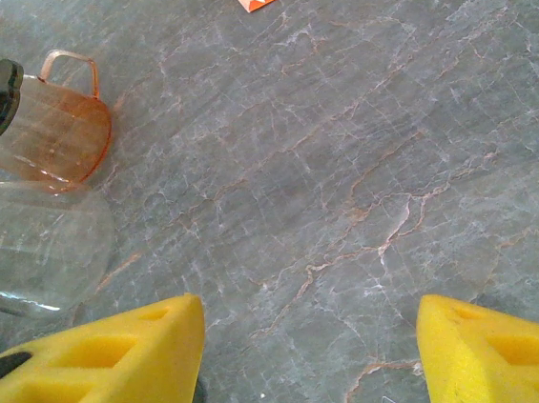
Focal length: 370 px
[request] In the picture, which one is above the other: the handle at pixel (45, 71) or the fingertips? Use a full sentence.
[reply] In the picture, the handle at pixel (45, 71) is above the fingertips.
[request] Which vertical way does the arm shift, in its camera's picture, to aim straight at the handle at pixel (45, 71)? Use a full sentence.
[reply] Going by the hand-eye camera, the hand must shift toward the handle at pixel (45, 71) up.
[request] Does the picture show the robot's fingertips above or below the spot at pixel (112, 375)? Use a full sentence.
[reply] The robot's fingertips appear above the spot at pixel (112, 375) in the picture.
